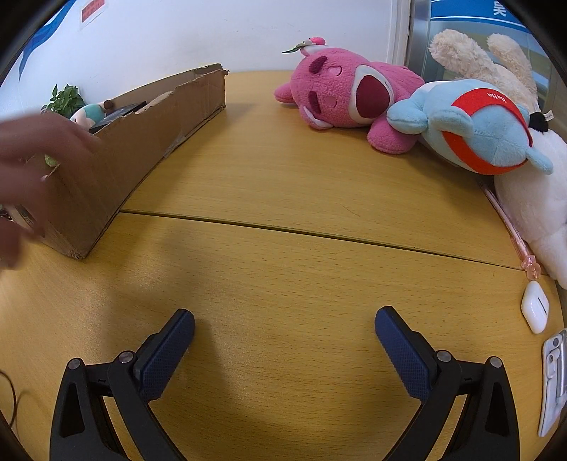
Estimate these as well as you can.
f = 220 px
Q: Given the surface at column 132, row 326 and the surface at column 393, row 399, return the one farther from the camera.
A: the surface at column 132, row 326
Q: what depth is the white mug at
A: not in this picture
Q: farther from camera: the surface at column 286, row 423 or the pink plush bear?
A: the pink plush bear
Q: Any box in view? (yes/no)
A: yes
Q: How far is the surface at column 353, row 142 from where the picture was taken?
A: 0.230 metres
